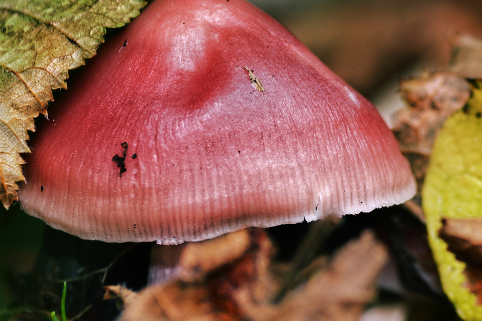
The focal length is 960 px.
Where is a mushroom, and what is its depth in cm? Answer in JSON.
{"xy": [206, 132], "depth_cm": 10.2}
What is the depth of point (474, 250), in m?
0.100
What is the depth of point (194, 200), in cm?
10.0
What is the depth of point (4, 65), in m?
0.106
